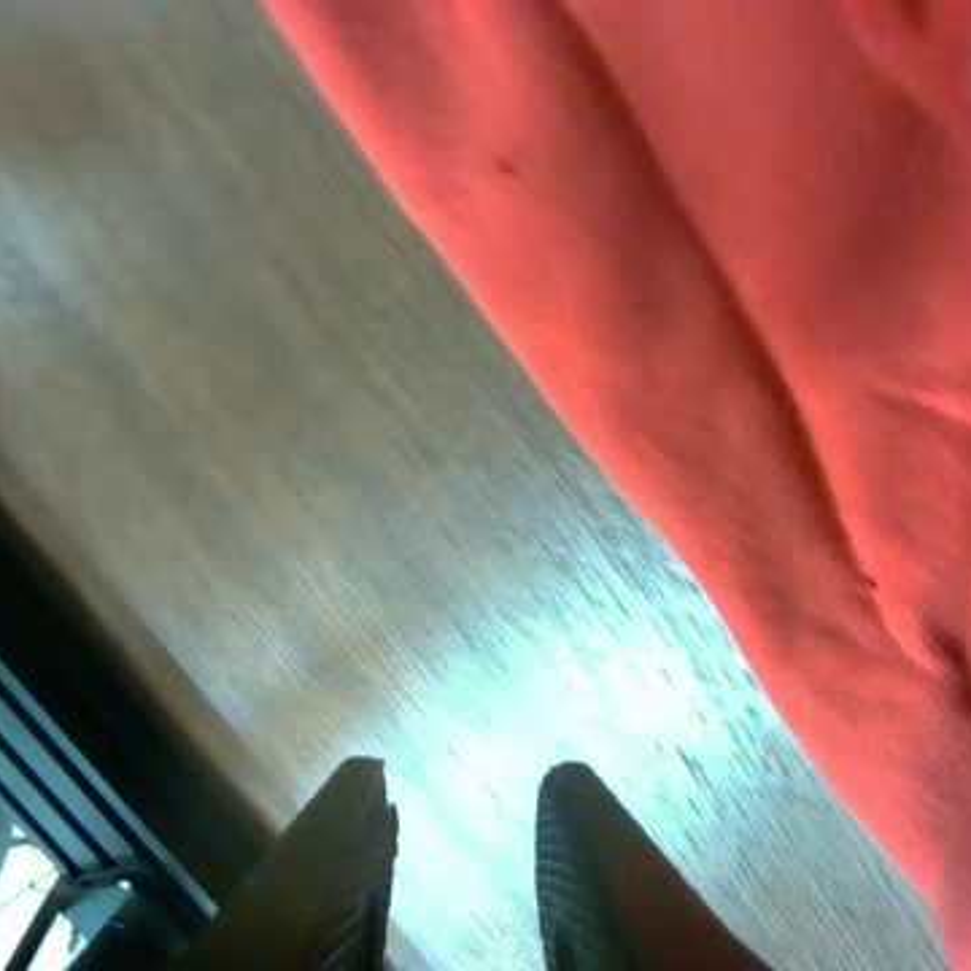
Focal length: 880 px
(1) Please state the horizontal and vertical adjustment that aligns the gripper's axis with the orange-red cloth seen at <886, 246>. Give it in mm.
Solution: It's 47 mm right and 55 mm up in the gripper's frame.
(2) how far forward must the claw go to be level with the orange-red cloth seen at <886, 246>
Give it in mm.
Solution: It's 28 mm.
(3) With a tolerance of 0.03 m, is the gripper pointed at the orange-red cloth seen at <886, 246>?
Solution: No
